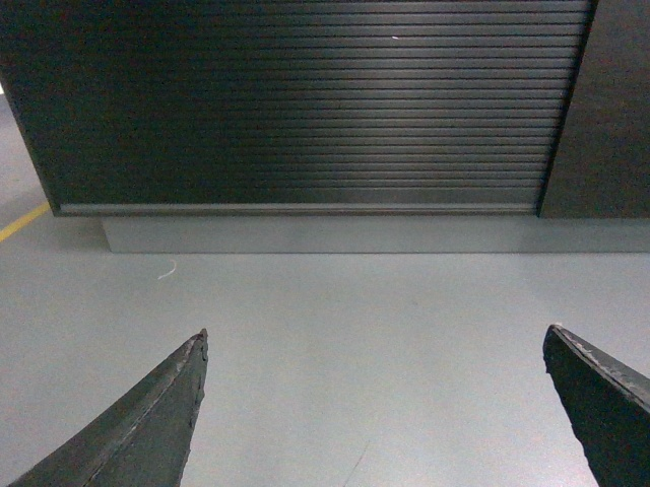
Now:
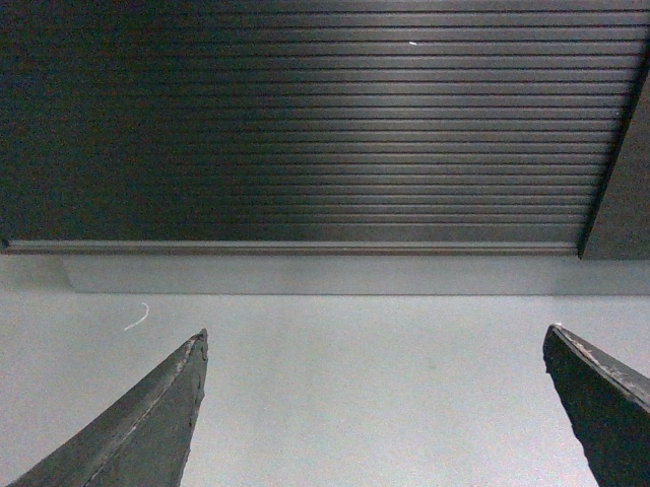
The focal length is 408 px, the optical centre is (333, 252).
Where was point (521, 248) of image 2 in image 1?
[489, 208]
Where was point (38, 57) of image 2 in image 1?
[92, 48]
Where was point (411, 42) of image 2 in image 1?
[394, 36]
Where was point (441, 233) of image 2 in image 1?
[422, 196]
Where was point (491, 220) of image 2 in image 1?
[463, 185]
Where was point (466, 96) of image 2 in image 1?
[440, 80]
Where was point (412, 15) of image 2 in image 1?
[395, 14]
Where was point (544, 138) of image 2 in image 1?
[505, 114]
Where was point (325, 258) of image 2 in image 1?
[325, 220]
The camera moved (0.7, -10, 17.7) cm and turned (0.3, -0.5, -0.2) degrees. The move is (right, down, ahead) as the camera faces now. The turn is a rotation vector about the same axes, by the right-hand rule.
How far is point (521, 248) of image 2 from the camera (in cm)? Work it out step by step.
Same point in image 1: (489, 208)
Lens distortion: small
Corrected for the turn = (489, 208) rotated by (-0.3, 0.5, 0.2) degrees = (493, 211)
Shift in y = 211 - 248 = -37 px
Pixels from centre = 211 - 252 = -41 px
Depth = (focal length * move down - pixels from centre * move ahead) / shift = (408 * (-10) - (-41) * 17.7) / (-37) = (-4080 - (-725.7)) / (-37) = -3354.3 / (-37) = 90.7 cm
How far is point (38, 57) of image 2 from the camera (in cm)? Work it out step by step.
Same point in image 1: (92, 48)
Lens distortion: small
Corrected for the turn = (92, 48) rotated by (-0.3, 0.5, 0.2) degrees = (98, 51)
Shift in x = 98 - 38 = 60 px
Pixels from centre = 98 - 333 = -235 px
Depth = (focal length * move right - pixels from centre * move ahead) / shift = (408 * 0.7 - (-235) * 17.7) / 60 = (285.6 - (-4159.5)) / 60 = 4445.1 / 60 = 74.1 cm
